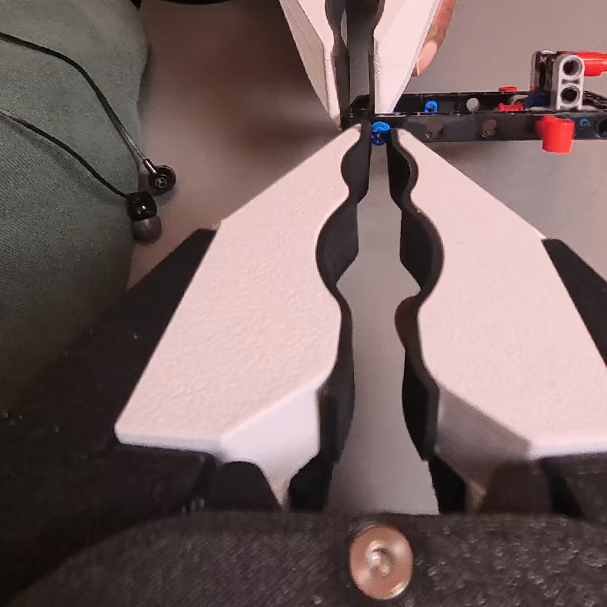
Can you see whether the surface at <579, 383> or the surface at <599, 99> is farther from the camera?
That's the surface at <599, 99>.
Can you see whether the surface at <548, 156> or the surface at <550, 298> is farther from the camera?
That's the surface at <548, 156>.
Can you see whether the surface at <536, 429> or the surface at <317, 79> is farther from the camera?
That's the surface at <317, 79>.
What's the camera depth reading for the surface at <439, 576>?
Looks like 5.4 cm.
